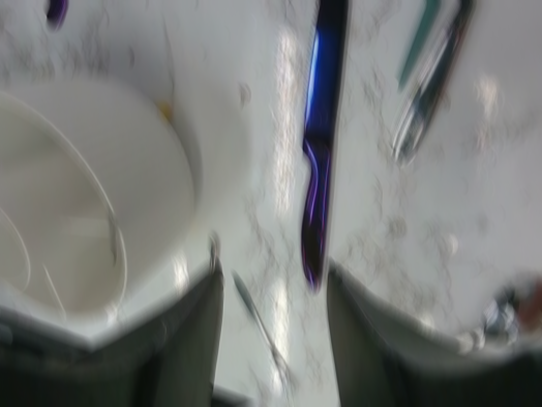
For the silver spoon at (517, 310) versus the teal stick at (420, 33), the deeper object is the silver spoon.
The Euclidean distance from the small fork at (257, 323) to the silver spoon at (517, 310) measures 193 millimeters.
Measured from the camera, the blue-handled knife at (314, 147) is 251 millimeters away.
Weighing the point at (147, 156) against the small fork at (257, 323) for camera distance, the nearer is the point at (147, 156).
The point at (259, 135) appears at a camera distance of 266 millimeters.
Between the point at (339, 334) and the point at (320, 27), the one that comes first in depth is the point at (339, 334).
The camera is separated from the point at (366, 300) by 110 millimeters.
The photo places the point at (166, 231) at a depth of 254 millimeters.
